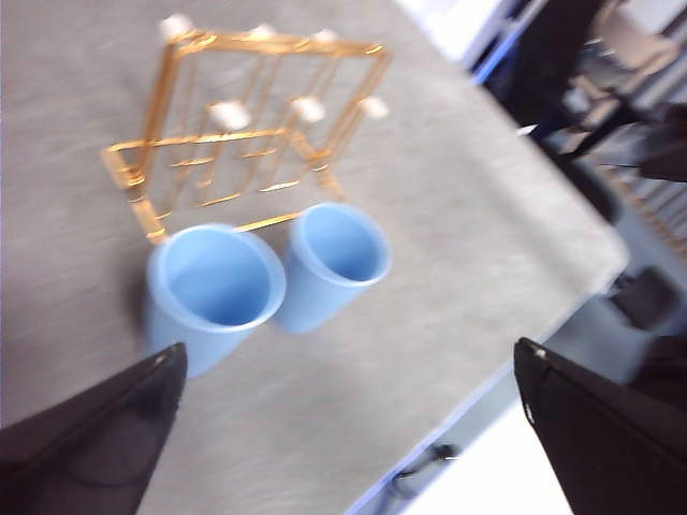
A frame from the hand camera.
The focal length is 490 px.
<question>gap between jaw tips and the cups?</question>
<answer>The cups are 0.268 m away.</answer>
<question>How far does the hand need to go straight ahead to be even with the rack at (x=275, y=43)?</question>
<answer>It's 0.319 m.</answer>
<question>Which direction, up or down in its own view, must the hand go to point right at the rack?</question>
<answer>I'd say up.</answer>
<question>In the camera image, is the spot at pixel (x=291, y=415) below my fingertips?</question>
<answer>Yes.</answer>
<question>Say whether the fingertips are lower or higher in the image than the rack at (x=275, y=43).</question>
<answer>The fingertips are lower in the image.</answer>
